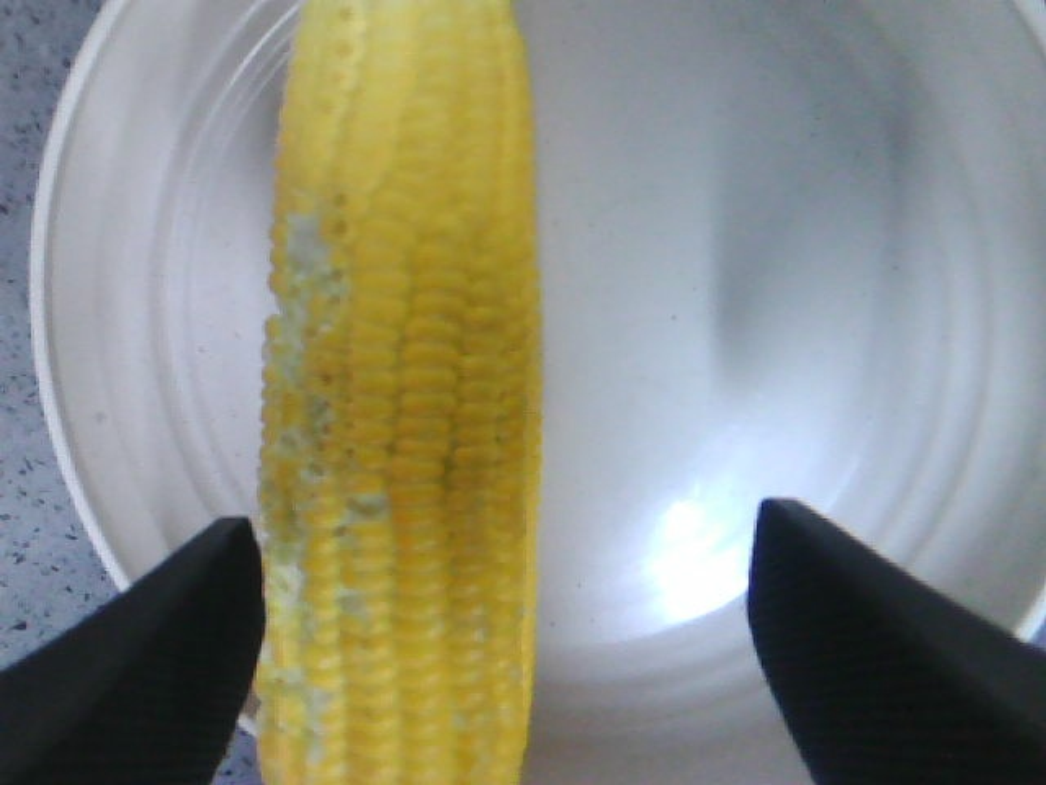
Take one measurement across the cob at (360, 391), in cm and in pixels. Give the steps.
Actual span ≈ 4.2 cm
Endpoints: (265, 390), (538, 394)
Span in pixels = √((538 − 265)² + (394 − 390)²) = 273 px
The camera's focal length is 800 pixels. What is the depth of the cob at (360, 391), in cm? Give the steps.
Depth = focal length × actual span ÷ span in pixels = 800 × 4.2 ÷ 273 = 12.3 cm
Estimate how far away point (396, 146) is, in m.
0.113
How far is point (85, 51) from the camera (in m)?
0.148
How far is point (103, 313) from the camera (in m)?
0.166
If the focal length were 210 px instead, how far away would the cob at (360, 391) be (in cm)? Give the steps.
Depth = focal length × actual span ÷ span in pixels = 210 × 4.2 ÷ 273 = 3.2 cm
